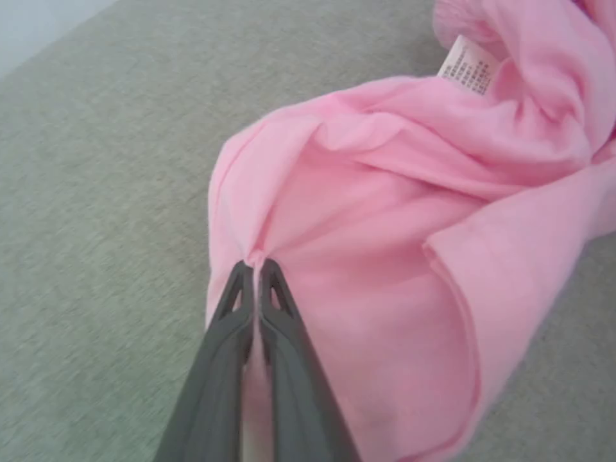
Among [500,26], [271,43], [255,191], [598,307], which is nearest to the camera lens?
[255,191]

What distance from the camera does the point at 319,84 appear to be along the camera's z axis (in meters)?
0.179

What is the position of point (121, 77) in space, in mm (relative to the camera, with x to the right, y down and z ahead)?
(-116, -97, 182)

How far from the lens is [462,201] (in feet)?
0.424

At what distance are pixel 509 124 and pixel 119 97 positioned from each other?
0.643 feet

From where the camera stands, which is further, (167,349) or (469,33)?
(469,33)

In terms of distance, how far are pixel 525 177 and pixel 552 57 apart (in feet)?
0.142

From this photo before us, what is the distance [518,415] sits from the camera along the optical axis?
0.128 m

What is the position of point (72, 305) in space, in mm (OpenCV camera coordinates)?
(-98, 31, 121)

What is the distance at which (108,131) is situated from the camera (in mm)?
161

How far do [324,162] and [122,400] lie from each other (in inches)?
4.52

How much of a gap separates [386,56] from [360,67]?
19 millimetres

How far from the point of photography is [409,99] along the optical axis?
0.395 ft

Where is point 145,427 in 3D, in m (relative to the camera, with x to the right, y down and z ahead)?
(-0.057, 0.070, 0.106)

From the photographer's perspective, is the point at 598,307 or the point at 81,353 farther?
the point at 598,307

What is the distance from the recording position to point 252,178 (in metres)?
0.105

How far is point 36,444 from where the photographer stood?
100mm

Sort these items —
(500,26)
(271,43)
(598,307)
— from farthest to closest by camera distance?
1. (271,43)
2. (598,307)
3. (500,26)

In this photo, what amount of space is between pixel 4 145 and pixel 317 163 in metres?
0.185

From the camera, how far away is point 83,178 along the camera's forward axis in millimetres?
147

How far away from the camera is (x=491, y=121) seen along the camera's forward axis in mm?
121

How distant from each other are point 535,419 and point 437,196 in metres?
0.092
